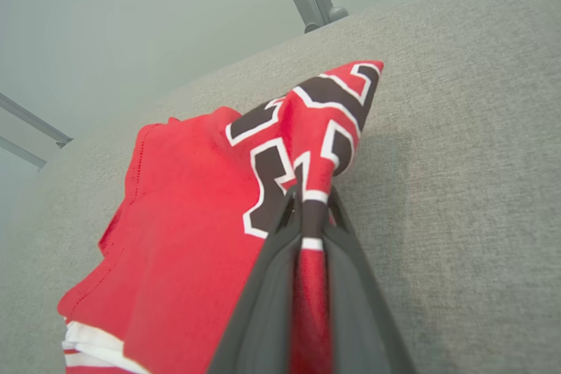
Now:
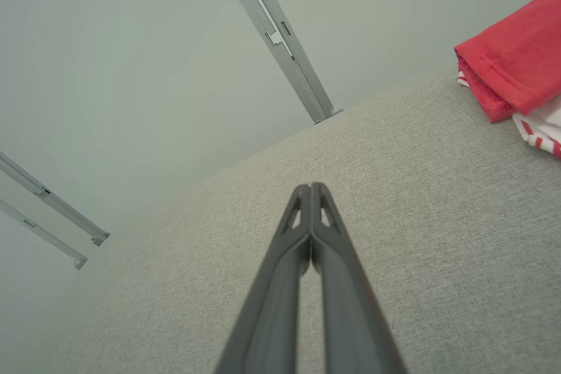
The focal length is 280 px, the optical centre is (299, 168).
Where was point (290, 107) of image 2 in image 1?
[275, 2]
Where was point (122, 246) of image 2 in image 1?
[52, 181]
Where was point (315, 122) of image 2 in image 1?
[307, 23]
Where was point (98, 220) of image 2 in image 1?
[59, 124]
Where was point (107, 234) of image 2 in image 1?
[70, 139]
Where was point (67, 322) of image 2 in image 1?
out of view
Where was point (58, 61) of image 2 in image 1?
out of view
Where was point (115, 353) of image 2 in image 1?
[18, 340]
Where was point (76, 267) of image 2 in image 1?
[37, 172]
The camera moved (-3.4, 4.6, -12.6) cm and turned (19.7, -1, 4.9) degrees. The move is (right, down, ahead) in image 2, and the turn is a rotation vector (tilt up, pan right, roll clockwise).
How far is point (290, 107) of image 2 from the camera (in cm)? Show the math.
In image 1: (275, 2)
Lens distortion: small
With the camera's turn undone = (275, 2) rotated by (-19.7, 1, -4.9) degrees = (274, 116)
Disparity in x = 274 - 290 = -16 px
Pixels from centre = 274 - 299 = -25 px
Depth = (focal length · move right - pixels from centre · move ahead) / disparity = (280 · (-3.4) - (-25) · (-12.6)) / (-16) = (-952 - 315) / (-16) = -1267 / (-16) = 79.2 cm
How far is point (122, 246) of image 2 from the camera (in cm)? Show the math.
In image 1: (52, 181)
Lens distortion: too large to triangulate
Depth ≈ 51.6 cm
